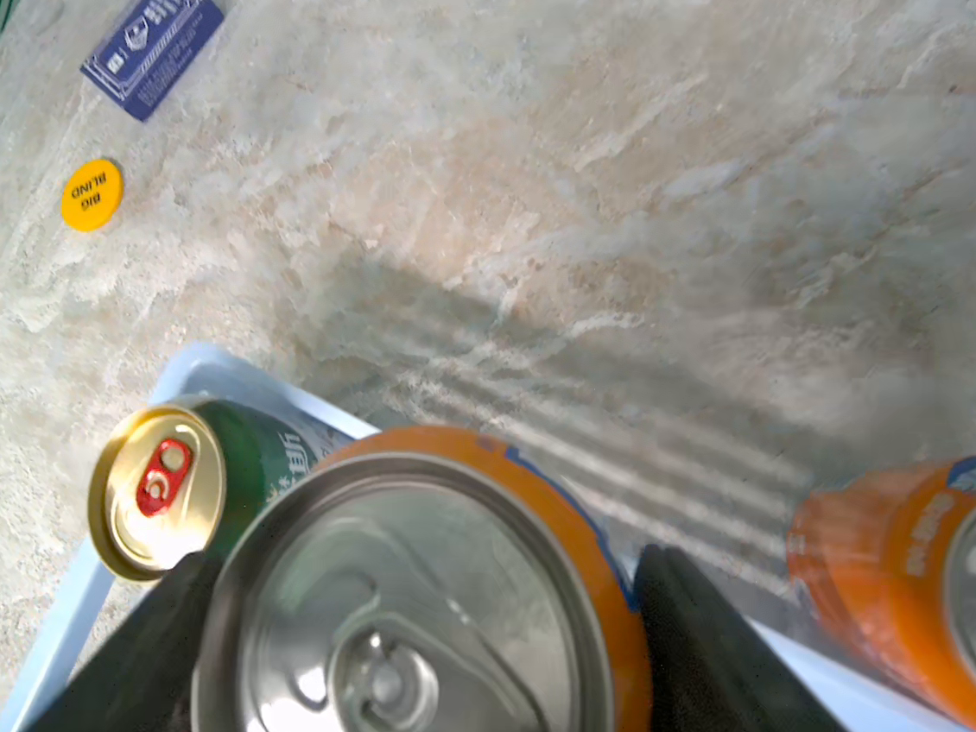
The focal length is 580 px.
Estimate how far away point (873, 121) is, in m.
0.27
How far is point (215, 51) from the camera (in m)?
0.42
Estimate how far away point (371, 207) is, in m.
0.34
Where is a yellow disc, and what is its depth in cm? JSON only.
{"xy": [90, 201], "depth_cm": 41.0}
